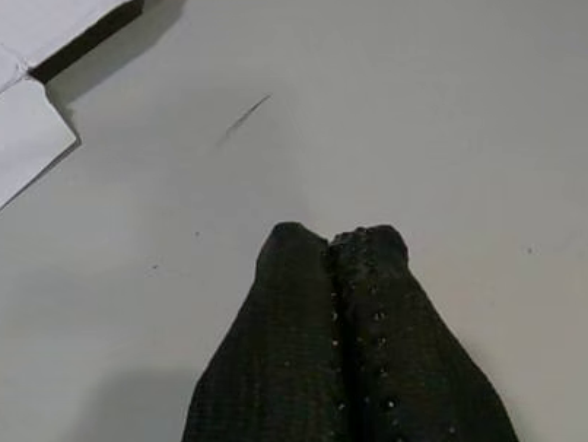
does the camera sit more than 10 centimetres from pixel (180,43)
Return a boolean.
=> True
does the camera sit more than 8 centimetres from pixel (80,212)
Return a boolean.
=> True
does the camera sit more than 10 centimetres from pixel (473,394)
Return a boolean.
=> False
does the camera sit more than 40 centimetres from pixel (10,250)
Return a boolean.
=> False
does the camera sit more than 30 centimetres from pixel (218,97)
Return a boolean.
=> False
